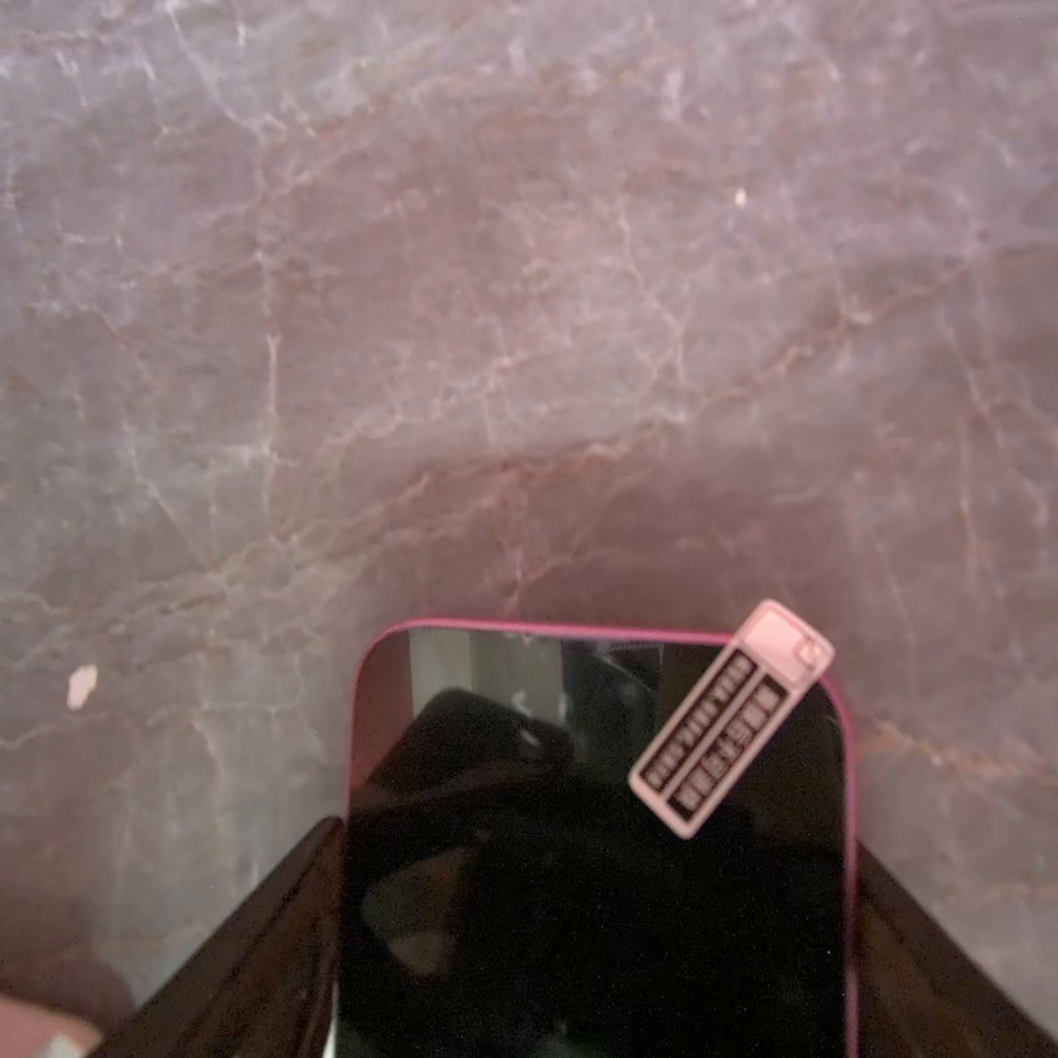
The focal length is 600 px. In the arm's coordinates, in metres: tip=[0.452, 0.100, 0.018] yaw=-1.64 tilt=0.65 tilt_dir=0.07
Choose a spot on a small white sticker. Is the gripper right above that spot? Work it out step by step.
Small white sticker: at (726, 699)
Spot straight below the gripper: (569, 858)
Error right in the image ≈ 0.023 m
Error up in the image ≈ 0.025 m
Image right, in the arm's axes = (cos(yaw), sin(yaw)) = (cos(-1.64), sin(-1.64)) = (-0.069, -0.998)
Image up, in the arm's axes = (-sin(yaw), cos(yaw)) = (0.998, -0.069)
Move = error right * image right + error up * image up = 0.023 * (-0.069, -0.998) + 0.025 * (0.998, -0.069) = (0.023, -0.025) m
New position = tip + move = (0.452, 0.100) + (0.023, -0.025) = (0.475, 0.075) m
Length of the move = sqrt(0.023^2 + (-0.025)^2) = 0.034 m
Lined up (within 0.02 m)? 0.034 >= 0.02, so no
